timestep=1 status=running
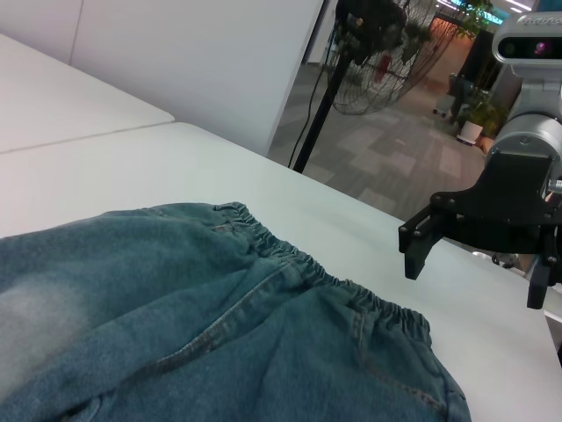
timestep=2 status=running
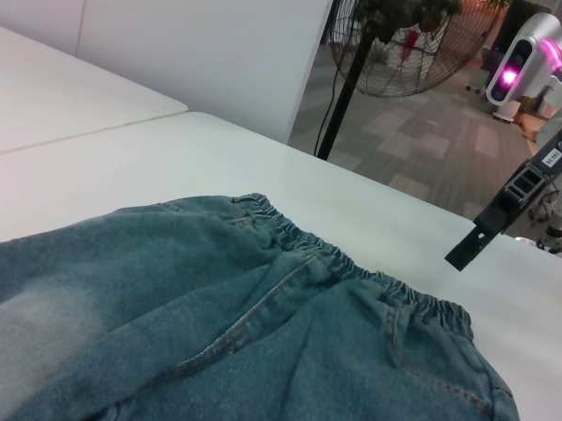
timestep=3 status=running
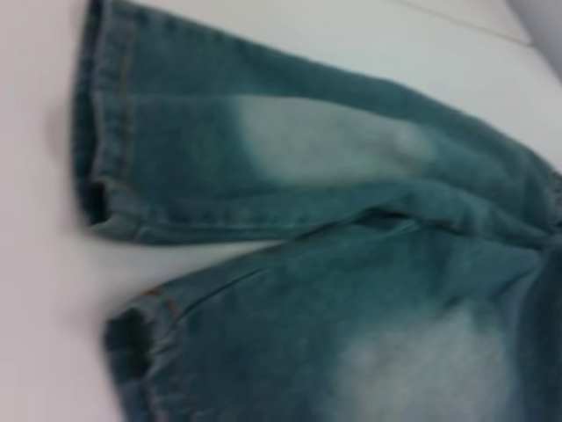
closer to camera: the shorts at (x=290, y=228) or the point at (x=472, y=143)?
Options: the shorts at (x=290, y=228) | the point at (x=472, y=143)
the shorts at (x=290, y=228)
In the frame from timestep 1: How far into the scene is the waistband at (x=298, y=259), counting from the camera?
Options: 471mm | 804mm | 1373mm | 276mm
471mm
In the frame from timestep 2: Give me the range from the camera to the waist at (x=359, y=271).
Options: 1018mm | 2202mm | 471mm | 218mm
471mm
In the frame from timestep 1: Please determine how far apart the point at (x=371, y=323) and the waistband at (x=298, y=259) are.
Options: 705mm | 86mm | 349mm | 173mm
86mm
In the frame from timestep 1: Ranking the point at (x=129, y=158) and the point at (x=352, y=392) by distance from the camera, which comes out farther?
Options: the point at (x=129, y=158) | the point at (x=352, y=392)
the point at (x=129, y=158)
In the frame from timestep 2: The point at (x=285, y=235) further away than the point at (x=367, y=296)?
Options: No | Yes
Yes
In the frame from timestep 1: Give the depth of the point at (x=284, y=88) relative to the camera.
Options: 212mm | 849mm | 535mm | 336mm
849mm
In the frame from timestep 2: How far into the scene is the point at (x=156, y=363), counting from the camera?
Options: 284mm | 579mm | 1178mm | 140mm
284mm
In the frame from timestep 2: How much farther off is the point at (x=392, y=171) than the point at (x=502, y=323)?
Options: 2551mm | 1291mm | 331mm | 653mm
2551mm
